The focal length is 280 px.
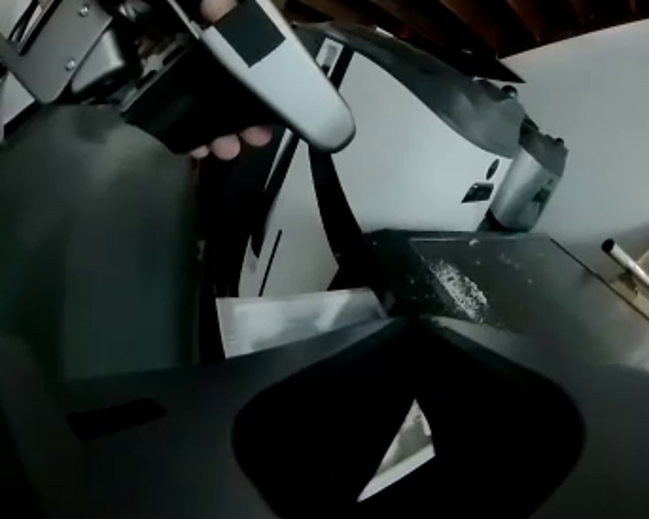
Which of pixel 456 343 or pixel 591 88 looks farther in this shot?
pixel 591 88

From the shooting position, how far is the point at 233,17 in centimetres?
8.7

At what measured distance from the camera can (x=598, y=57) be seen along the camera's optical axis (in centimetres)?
75.3

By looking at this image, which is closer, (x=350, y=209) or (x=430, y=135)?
(x=430, y=135)

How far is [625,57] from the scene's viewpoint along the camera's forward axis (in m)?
0.637

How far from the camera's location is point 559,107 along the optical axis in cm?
102.9

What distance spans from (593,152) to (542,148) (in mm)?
527

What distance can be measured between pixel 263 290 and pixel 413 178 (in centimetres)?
54.1

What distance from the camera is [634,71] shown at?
0.624 m

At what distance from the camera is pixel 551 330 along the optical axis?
250mm

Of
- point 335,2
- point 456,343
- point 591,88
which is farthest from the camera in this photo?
point 335,2

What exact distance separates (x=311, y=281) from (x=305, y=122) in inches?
21.99

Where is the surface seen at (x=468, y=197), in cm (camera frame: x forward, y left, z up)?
(54.2, -29.9, 12.1)

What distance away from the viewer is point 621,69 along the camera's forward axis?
67.6 centimetres

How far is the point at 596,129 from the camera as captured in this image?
34.95 inches

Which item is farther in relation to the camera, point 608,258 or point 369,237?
point 608,258

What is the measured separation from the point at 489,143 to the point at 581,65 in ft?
4.250

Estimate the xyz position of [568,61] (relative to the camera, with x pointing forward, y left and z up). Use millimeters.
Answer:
(901, -1264, 1014)

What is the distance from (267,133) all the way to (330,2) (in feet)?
5.464

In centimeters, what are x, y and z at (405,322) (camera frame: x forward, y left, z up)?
(11.0, -3.0, -2.5)

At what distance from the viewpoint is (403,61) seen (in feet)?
1.347

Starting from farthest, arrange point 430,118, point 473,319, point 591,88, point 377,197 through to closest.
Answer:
point 591,88 > point 377,197 > point 430,118 > point 473,319

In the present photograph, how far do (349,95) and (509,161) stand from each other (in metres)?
0.457
